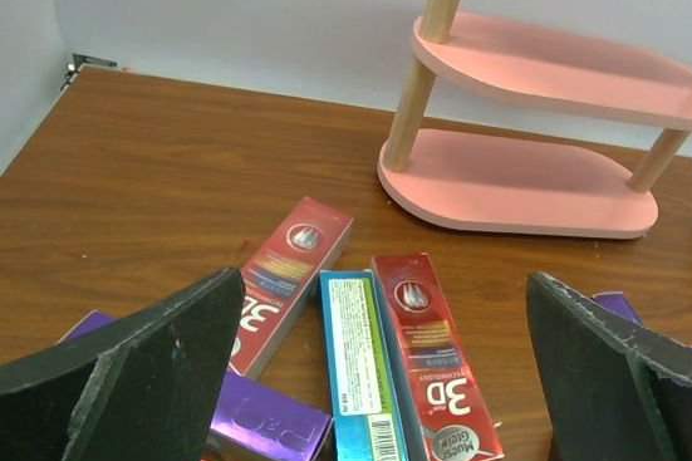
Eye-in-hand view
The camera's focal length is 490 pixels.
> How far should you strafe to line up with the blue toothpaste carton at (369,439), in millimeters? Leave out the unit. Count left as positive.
19
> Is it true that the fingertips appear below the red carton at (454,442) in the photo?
no
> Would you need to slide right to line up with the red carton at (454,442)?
yes
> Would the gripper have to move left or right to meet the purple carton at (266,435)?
left
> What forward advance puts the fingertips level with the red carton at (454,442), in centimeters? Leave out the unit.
2.2
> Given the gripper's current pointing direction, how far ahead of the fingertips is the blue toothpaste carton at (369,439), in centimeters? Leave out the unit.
2.1
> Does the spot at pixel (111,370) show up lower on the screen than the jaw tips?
yes
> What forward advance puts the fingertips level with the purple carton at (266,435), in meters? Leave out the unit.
0.015
